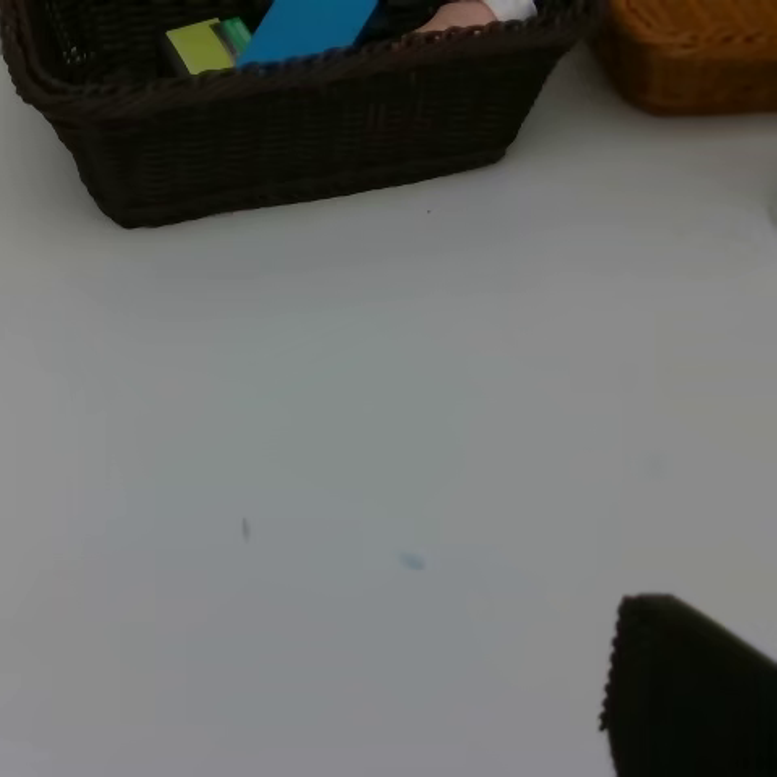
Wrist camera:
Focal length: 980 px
Robot: what's my move to the brown basket at 394,112 in my own frame, on all axes? Estimate: 6.2 cm to the right, 1.2 cm up and 40.6 cm forward.
